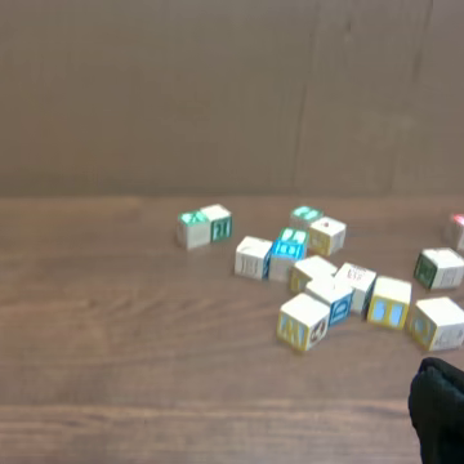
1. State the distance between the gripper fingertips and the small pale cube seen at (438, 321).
about 31.2 cm
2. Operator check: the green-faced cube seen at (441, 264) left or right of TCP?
right
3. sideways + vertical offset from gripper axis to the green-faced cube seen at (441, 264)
24.6 cm to the right, then 13.3 cm down
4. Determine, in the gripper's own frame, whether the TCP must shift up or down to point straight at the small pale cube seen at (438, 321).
down
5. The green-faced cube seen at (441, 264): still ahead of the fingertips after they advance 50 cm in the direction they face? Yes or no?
no
